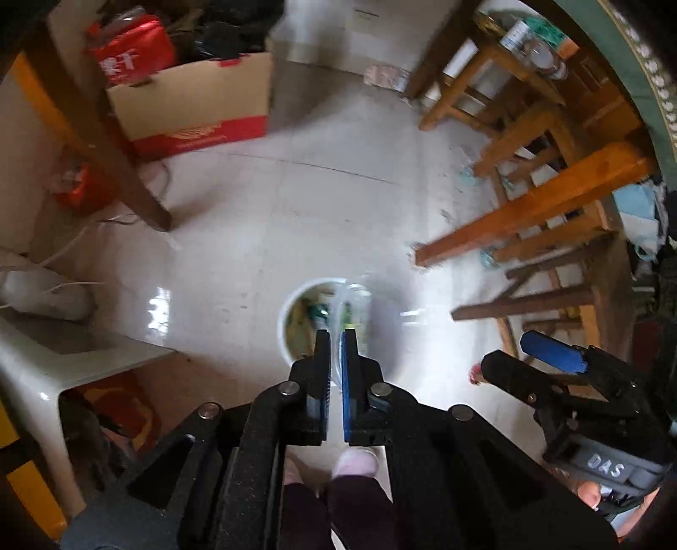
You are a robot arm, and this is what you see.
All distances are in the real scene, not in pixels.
Kindly provide the distance between the spot at pixel (395, 155) and the spot at pixel (124, 298). Tell me briefly.
Approximately 84.7 cm.
how far away is the spot at pixel (544, 383) from the camera in this shot
Tell me briefly.
The spot at pixel (544, 383) sits about 8.1 cm away.
Looking at this photo, what's the depth of the spot at pixel (395, 155)? Tell me briefly.
72.6 cm, roughly.
Any idea how far the spot at pixel (335, 465) is from the spot at pixel (183, 80)? Tell me briefly.
roughly 92.3 cm
